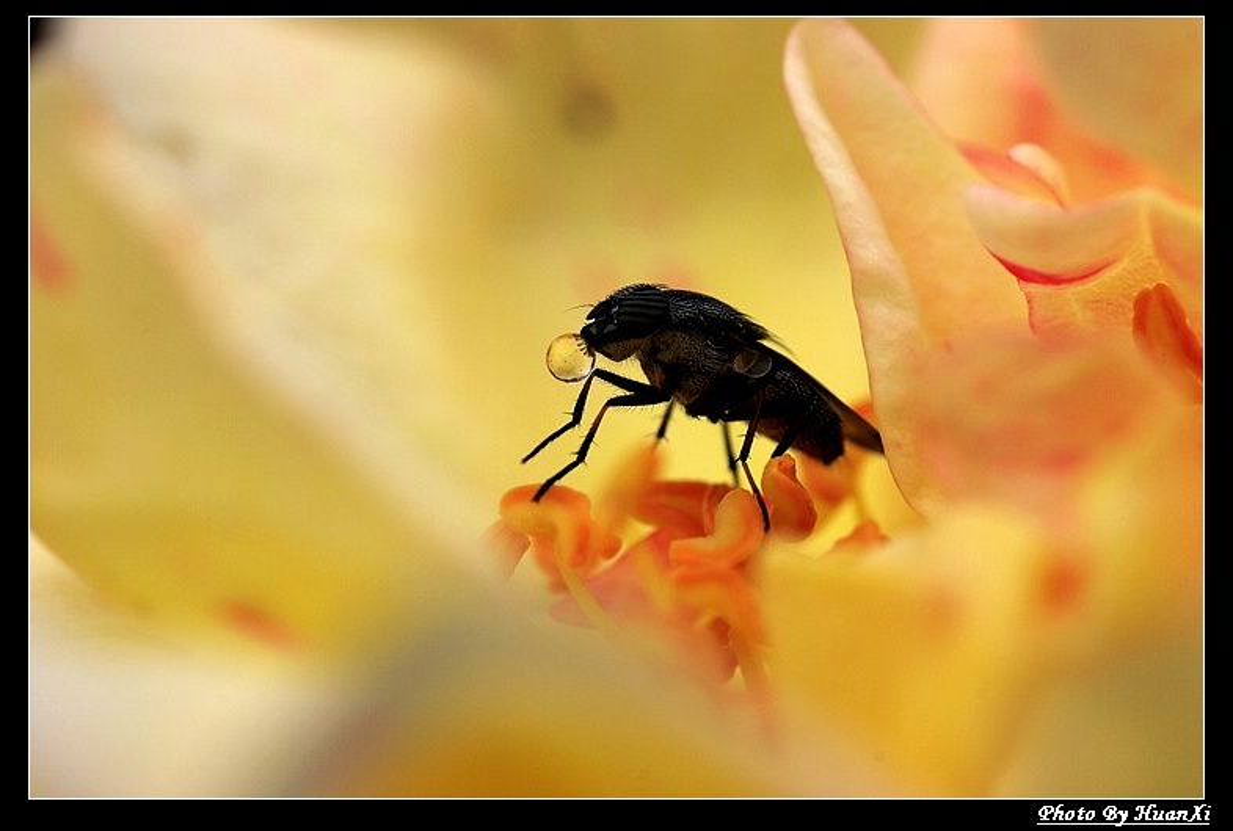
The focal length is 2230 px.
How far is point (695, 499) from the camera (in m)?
0.056
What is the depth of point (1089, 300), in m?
0.053
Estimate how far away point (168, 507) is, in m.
0.059
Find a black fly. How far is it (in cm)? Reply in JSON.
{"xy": [708, 378], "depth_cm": 5.9}
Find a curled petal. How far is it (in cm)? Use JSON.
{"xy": [893, 223], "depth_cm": 5.2}
